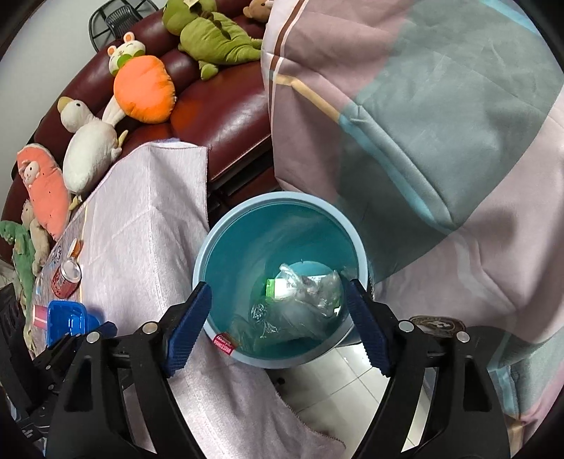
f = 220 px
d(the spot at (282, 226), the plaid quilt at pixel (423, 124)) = 27.3 centimeters.
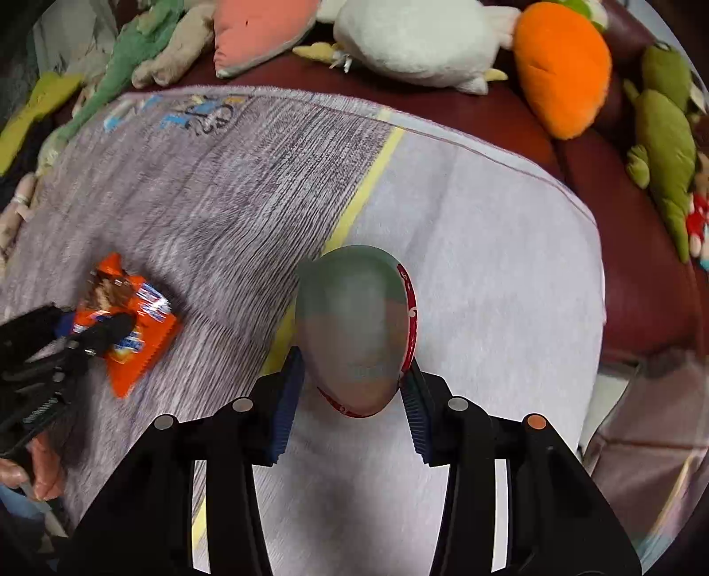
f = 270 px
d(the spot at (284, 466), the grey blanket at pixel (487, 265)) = 20.0 centimeters.
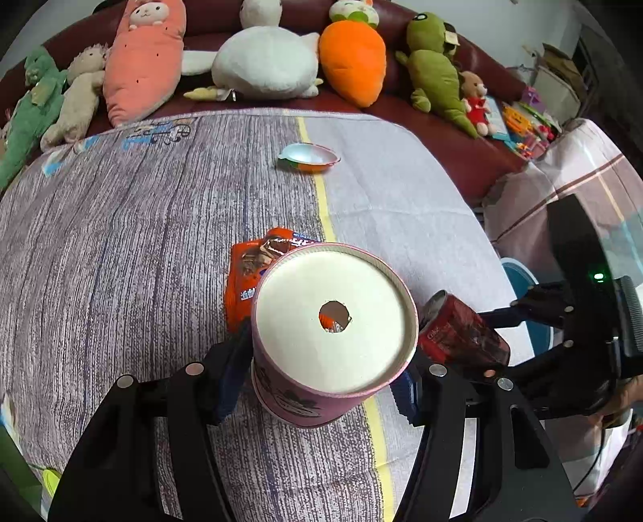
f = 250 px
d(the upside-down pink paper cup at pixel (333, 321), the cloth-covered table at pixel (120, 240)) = 24.8 centimeters.
